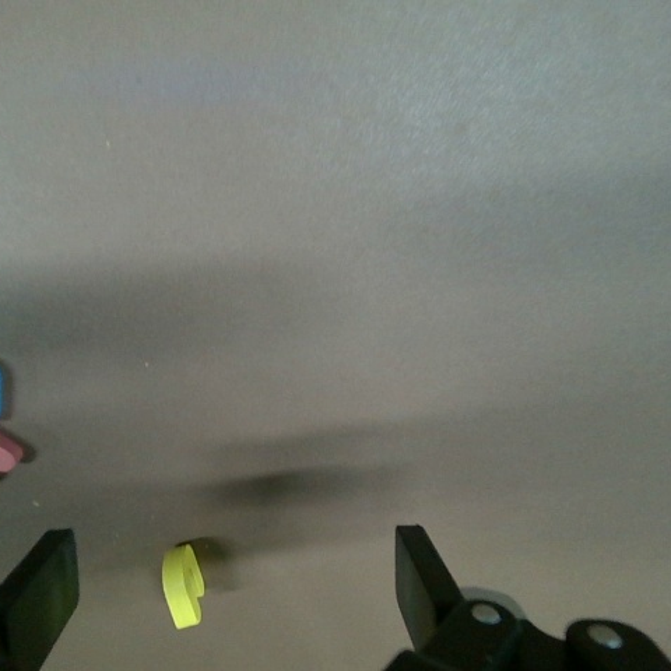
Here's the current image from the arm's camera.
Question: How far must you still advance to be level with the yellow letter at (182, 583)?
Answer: 23 mm

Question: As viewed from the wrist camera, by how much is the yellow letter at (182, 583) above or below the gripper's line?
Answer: Down 30 mm

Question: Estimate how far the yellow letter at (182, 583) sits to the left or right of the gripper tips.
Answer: Left 21 mm

